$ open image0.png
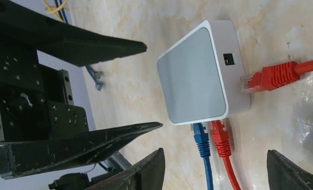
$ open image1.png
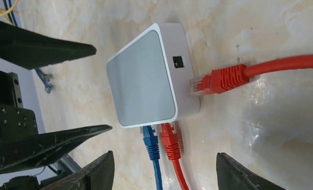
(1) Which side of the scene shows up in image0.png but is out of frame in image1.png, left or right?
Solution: Left
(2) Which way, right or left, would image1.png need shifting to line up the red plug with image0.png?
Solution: Right
